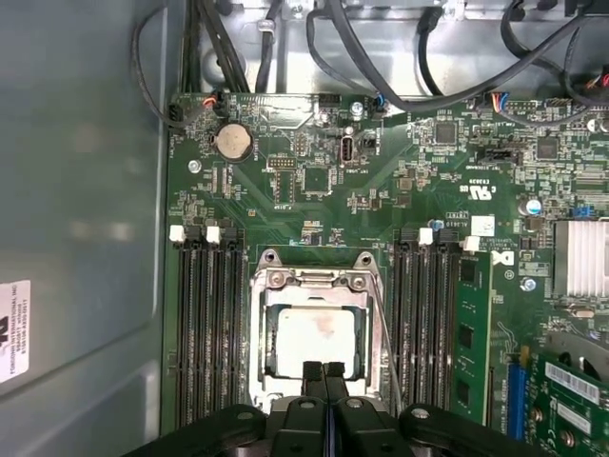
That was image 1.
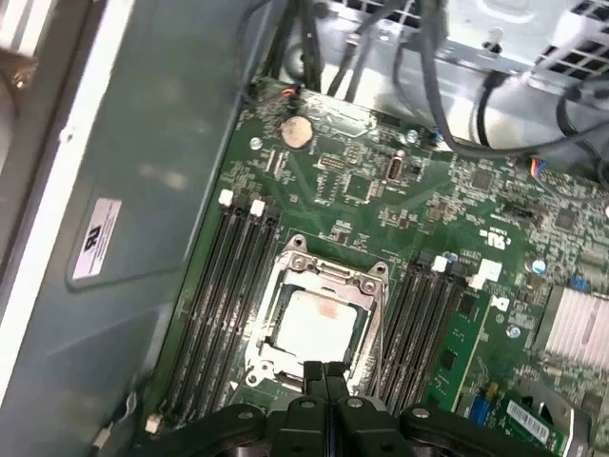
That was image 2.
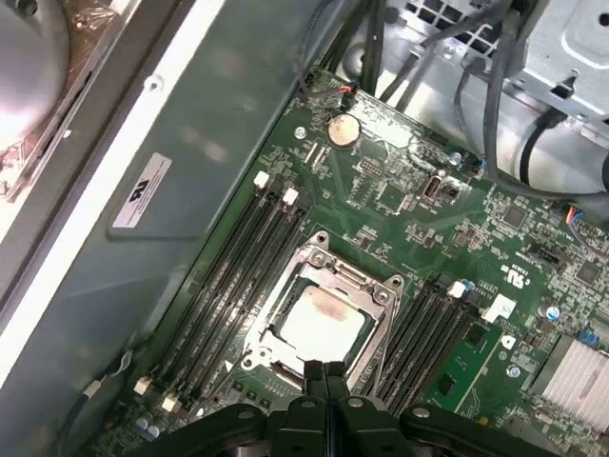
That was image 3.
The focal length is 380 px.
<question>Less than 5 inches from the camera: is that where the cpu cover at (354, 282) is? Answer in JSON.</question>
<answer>{"answer": false}</answer>
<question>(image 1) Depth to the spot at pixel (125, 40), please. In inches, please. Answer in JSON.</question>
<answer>{"answer_in": 6.9}</answer>
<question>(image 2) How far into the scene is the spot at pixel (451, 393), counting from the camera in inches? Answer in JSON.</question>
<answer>{"answer_in": 8.3}</answer>
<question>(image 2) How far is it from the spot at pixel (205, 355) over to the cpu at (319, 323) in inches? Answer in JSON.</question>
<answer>{"answer_in": 3.1}</answer>
